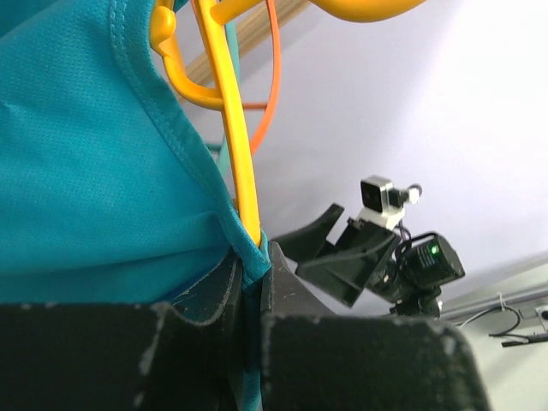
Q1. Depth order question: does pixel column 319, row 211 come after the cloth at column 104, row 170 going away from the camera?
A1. Yes.

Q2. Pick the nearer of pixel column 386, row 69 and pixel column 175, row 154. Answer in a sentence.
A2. In this photo, of pixel column 386, row 69 and pixel column 175, row 154, the one closer to the camera is pixel column 175, row 154.

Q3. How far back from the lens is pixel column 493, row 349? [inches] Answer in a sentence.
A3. Pixel column 493, row 349 has a depth from the camera of 33.8 inches.

